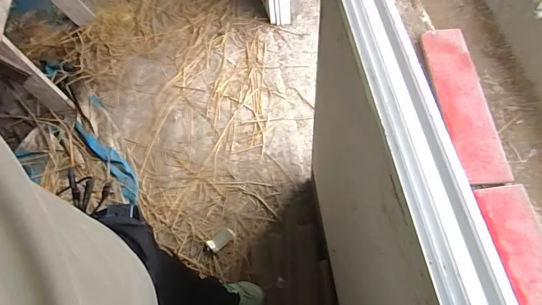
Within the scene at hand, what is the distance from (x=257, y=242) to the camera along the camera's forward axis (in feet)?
4.426

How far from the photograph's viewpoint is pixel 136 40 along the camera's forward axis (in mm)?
1803

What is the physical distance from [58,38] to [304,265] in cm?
177.2

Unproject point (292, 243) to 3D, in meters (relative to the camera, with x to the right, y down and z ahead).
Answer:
(0.079, 0.342, 1.271)

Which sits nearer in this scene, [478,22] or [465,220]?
[465,220]

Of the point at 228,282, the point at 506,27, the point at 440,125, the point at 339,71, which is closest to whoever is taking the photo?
the point at 440,125

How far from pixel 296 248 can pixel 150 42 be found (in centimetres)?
130.7

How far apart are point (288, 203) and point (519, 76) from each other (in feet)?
4.275

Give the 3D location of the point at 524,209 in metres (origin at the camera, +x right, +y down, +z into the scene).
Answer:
(0.285, 0.064, 0.377)

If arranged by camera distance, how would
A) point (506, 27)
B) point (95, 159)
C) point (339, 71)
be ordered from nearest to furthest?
point (339, 71), point (95, 159), point (506, 27)

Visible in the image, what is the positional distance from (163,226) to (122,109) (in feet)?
2.162

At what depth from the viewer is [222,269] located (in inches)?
51.88

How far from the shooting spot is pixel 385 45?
0.466 metres

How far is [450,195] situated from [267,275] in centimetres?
101.5

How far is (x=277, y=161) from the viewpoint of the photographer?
1.515 metres

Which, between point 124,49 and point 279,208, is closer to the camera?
point 279,208

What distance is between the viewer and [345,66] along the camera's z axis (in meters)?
0.543

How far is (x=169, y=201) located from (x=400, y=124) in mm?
1228

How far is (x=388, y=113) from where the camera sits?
1.370ft

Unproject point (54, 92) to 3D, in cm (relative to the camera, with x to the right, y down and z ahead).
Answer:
(-100.7, -27.8, 158.2)

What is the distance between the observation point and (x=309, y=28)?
1.801 m

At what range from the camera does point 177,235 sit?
4.544 ft
